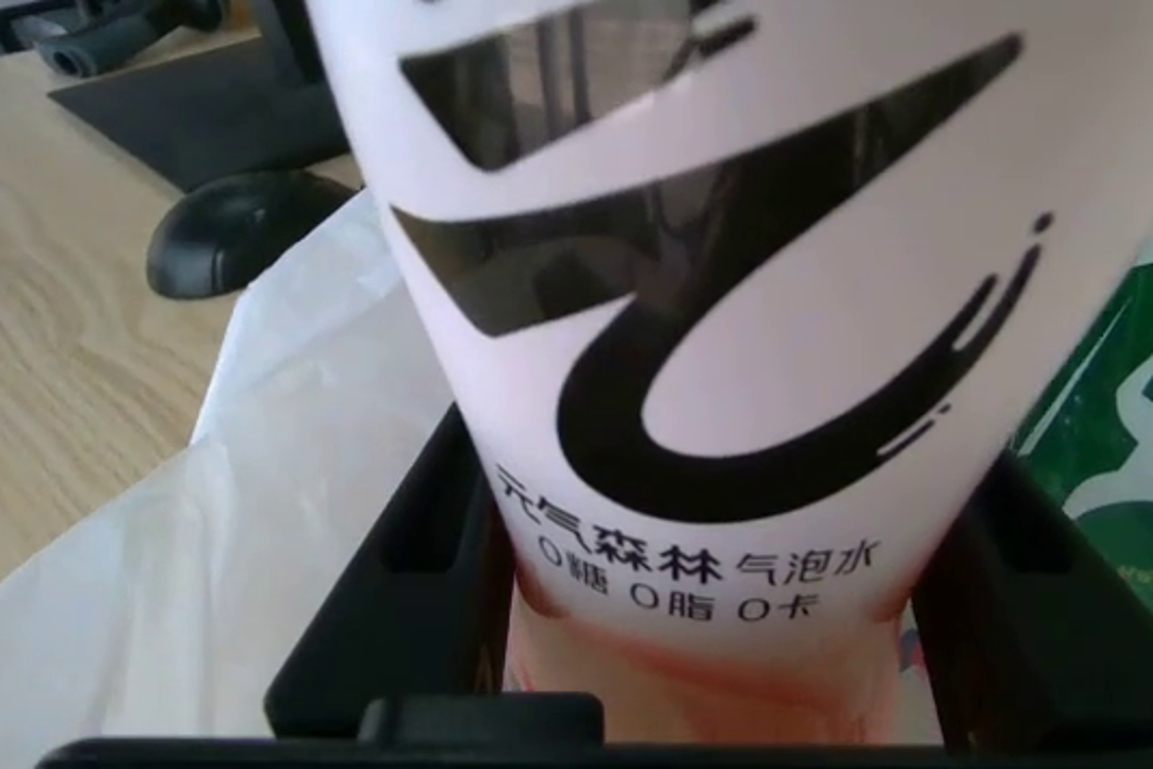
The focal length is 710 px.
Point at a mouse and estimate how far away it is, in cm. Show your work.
Location: (249, 214)
Opposite edges: (156, 290), (298, 171)
Size in pixels = √((298 - 156)² + (290 - 171)²) = 185 px
Physical size ≈ 7.7 cm
Depth = focal length × physical size / size in pixels = 710 × 7.7 / 185 = 29.6 cm
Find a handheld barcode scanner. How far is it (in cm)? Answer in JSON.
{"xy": [1074, 694], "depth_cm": 6.8}
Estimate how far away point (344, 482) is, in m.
0.16
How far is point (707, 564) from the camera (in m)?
0.07
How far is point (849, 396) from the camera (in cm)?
5.6
